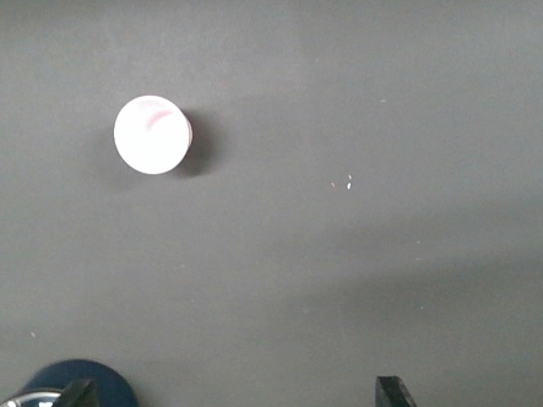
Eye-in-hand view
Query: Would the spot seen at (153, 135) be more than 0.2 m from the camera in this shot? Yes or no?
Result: yes
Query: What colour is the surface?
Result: The surface is grey.
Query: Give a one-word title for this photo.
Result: Minimal
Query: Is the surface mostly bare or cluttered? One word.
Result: Bare
